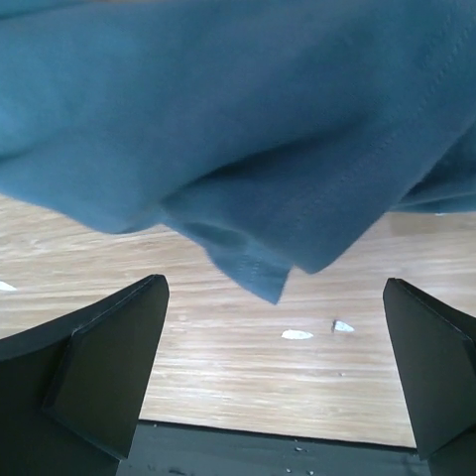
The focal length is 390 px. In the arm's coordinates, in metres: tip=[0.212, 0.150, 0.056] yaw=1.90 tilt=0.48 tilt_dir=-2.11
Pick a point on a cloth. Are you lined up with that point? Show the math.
Cloth: at (260, 128)
Where the gripper would land: (289, 256)
Error right in the image ≈ -0.015 m
Error up in the image ≈ 0.052 m
Image right, in the arm's axes = (cos(yaw), sin(yaw)) = (cos(1.90), sin(1.90)) = (-0.323, 0.946)
Image up, in the arm's axes = (-sin(yaw), cos(yaw)) = (-0.946, -0.323)
Move = error right × image right + error up × image up = -0.015 × (-0.323, 0.946) + 0.052 × (-0.946, -0.323) = (-0.044, -0.031) m
Goal = tip + move = (0.212, 0.150) + (-0.044, -0.031) = (0.168, 0.119) m
Length of the move = √((-0.044)² + (-0.031)²) = 0.054 m
Lined up (within 0.02 m)? 0.054 ≥ 0.02, so no
